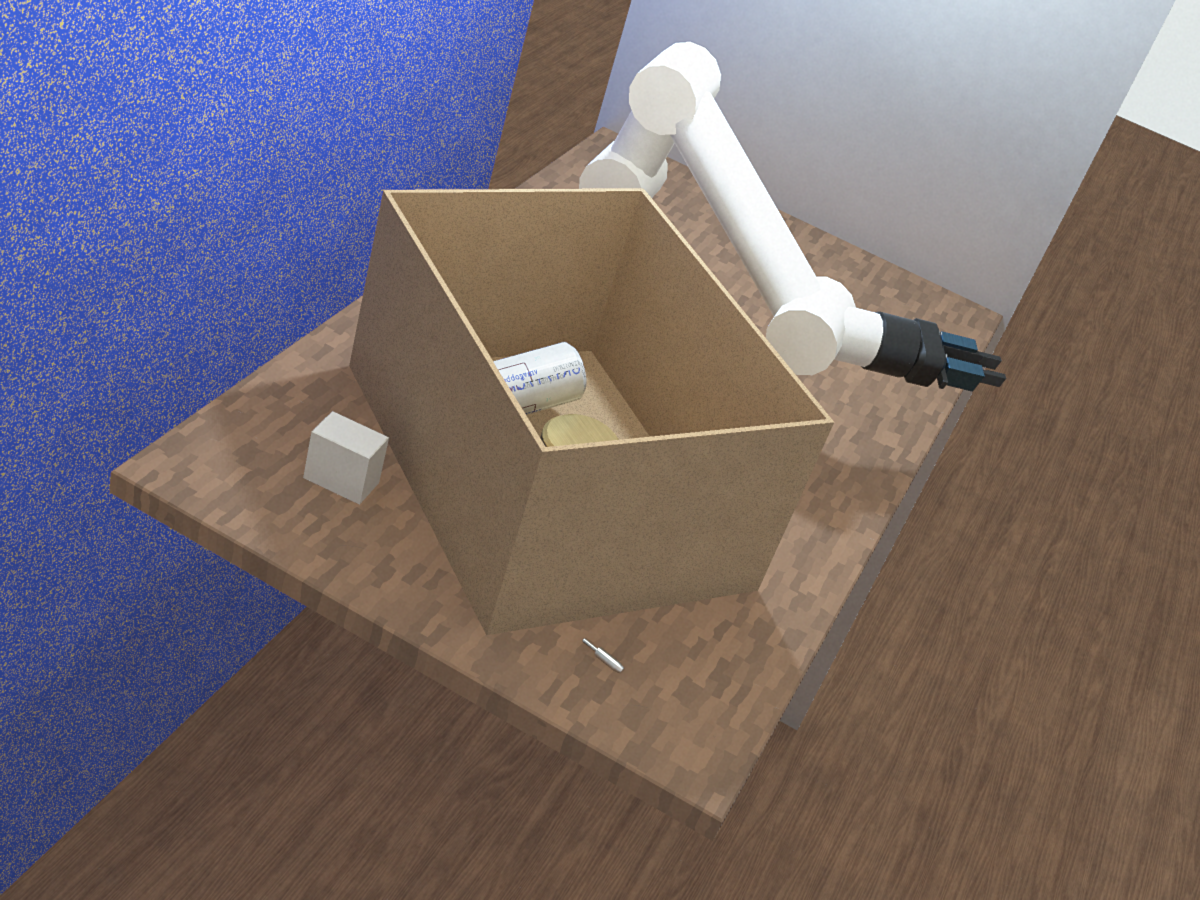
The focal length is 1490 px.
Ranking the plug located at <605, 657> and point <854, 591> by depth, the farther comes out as point <854, 591>.
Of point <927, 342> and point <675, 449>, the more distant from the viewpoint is point <927, 342>.
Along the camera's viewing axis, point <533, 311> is 5.5 feet out.
